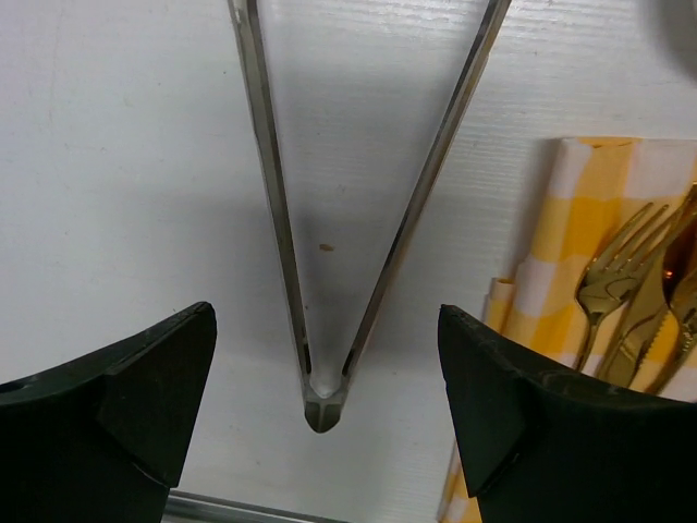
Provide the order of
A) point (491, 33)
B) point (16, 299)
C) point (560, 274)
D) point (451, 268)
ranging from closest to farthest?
point (491, 33) → point (560, 274) → point (451, 268) → point (16, 299)

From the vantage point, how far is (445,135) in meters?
0.169

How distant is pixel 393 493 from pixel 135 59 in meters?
0.274

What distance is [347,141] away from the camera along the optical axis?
0.575 ft

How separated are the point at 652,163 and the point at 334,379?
175mm

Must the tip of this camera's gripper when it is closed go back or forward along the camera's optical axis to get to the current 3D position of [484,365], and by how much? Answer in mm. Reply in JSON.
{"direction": "back", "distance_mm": 50}

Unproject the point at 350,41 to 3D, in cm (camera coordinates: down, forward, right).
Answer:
(-8.3, 15.8, 0.4)

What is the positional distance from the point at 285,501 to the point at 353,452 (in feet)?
0.245

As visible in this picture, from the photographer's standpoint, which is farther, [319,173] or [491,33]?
[319,173]

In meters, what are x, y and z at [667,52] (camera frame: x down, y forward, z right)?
(-0.073, 0.146, 0.112)

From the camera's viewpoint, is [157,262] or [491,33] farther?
[157,262]

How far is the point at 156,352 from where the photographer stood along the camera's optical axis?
104 millimetres

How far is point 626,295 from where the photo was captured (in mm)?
181

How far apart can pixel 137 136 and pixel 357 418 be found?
0.609ft

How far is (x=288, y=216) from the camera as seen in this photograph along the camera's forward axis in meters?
0.194

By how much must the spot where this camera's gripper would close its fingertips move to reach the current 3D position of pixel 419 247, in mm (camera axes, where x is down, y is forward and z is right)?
(-25, 43, 41)

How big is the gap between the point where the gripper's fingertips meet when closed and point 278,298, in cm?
7.1

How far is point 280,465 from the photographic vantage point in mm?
276

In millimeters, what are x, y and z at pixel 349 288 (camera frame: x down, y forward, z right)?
(11, 207, 4)

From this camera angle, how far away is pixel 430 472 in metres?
0.255

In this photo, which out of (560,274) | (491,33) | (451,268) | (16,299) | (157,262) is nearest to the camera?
(491,33)

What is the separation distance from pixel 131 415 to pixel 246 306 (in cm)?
12.9

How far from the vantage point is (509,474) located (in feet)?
0.280

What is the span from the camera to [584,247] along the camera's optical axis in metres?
0.171

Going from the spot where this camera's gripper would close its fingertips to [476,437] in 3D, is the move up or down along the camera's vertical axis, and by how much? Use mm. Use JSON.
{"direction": "down", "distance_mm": 26}

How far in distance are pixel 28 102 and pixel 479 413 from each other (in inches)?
8.64

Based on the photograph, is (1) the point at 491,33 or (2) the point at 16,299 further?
(2) the point at 16,299
